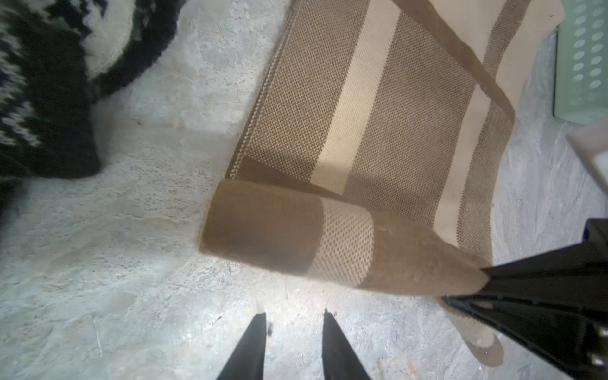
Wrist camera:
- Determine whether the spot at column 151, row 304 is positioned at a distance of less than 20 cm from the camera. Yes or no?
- Yes.
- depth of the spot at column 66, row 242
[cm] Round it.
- 12 cm.
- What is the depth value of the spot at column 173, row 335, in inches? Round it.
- 6 in.
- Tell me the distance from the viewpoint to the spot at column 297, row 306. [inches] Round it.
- 7 in.
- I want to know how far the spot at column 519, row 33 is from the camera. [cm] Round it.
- 27 cm.
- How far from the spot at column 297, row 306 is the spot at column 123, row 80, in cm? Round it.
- 19 cm.
